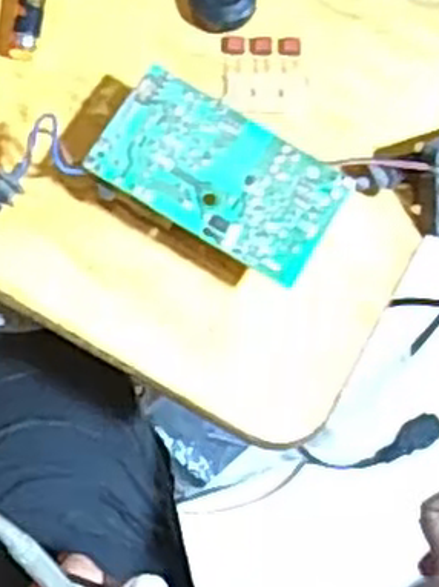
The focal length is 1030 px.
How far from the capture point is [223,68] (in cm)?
45.7

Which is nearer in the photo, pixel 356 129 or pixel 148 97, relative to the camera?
pixel 148 97

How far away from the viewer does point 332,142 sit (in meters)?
0.457

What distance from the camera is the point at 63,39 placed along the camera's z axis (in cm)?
45.4

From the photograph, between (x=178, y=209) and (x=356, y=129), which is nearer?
(x=178, y=209)

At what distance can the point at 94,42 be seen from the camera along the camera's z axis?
455 millimetres

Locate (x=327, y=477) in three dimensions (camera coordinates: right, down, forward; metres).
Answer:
(0.112, 0.192, 1.093)

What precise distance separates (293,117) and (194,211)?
0.080m

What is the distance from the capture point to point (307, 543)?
1.088m

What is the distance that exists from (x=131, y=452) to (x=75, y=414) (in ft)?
0.117

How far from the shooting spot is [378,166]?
44.1 cm

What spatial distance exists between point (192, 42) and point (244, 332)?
0.432ft

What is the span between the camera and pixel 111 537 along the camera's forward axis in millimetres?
506

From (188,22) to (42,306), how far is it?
14.4 cm

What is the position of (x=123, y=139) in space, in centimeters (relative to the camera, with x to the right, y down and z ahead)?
(-3.8, -6.1, 41.0)

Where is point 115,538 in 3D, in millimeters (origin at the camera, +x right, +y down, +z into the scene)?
(-51, 122, 508)

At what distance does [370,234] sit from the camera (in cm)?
44.4

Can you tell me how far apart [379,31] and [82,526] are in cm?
26.9

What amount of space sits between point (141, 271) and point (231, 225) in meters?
0.048

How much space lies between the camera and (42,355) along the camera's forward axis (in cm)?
51.7
